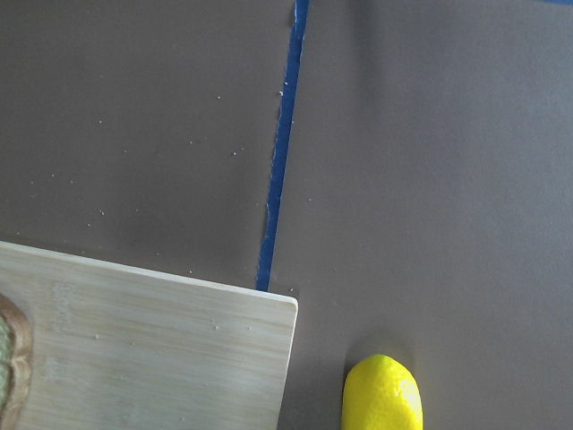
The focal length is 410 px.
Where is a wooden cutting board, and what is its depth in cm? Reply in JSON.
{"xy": [140, 348], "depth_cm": 30.9}
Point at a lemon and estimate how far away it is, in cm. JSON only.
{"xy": [380, 399], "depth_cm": 27.3}
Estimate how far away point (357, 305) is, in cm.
31.4
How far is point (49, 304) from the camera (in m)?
0.309
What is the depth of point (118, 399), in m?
0.311
